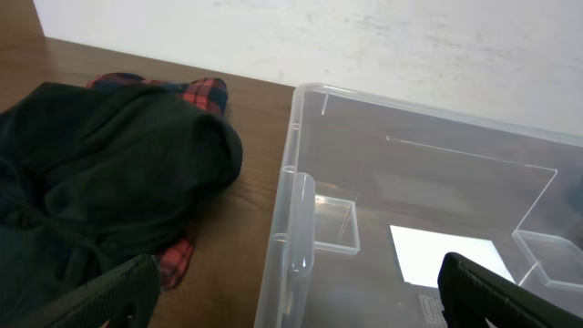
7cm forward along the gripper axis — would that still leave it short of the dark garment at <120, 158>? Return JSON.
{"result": true}
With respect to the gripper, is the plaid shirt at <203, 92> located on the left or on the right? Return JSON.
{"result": "left"}
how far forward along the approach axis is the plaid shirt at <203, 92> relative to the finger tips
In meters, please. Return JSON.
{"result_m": 0.306}
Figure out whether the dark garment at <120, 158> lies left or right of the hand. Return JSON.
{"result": "left"}
